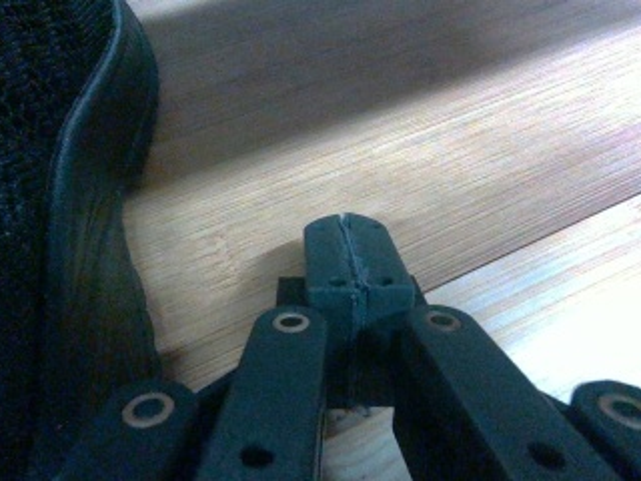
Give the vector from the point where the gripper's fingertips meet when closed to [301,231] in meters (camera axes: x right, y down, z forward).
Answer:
(-0.010, -0.010, 0.009)

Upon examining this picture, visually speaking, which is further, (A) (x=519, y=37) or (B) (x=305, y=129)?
(A) (x=519, y=37)

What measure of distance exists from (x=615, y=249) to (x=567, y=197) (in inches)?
0.76

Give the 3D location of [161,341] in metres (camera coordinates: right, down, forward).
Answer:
(-0.040, 0.025, 0.107)

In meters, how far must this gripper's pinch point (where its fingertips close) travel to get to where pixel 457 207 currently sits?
0.04

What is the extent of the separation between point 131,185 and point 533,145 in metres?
0.12

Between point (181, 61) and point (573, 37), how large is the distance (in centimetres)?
14.6

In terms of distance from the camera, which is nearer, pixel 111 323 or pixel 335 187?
pixel 111 323

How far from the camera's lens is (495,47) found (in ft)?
0.53

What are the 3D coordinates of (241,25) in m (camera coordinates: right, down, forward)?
(-0.032, -0.087, 0.173)

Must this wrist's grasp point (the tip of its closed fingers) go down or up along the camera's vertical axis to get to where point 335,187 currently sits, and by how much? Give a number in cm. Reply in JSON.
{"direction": "up", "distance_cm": 2.3}

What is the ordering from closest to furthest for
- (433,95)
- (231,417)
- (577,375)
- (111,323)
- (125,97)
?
(231,417)
(111,323)
(577,375)
(125,97)
(433,95)

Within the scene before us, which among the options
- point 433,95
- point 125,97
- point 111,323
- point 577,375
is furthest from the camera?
point 433,95

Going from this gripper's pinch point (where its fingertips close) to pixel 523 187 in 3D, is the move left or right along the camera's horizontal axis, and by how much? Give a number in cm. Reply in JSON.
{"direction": "right", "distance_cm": 5.5}

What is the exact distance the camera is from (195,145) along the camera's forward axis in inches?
5.53

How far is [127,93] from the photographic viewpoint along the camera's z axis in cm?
13.0

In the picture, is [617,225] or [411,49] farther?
[411,49]

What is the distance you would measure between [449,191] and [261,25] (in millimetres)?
104

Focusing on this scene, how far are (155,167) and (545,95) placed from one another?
0.13 meters

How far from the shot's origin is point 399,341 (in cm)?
7.6

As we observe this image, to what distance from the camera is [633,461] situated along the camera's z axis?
4.8cm

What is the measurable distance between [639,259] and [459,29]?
0.341 ft

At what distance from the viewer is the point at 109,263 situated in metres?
0.09

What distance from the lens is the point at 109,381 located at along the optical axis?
0.246 ft

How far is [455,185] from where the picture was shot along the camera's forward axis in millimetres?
130

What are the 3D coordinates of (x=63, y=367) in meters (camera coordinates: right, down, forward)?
(-0.044, 0.022, 0.073)

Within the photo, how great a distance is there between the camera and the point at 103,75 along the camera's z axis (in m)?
0.12
